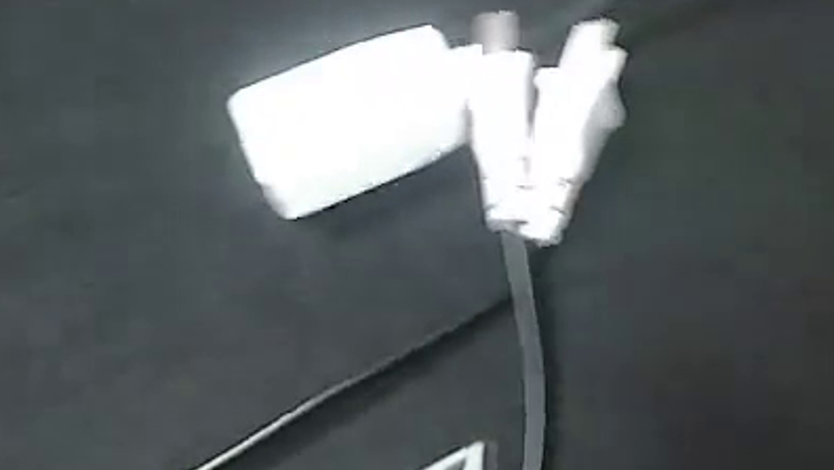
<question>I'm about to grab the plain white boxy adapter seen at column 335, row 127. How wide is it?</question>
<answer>It measures about 3.1 centimeters.</answer>
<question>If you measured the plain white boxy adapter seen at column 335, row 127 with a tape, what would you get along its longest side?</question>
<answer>I'd put the plain white boxy adapter seen at column 335, row 127 at 5.3 centimeters.</answer>
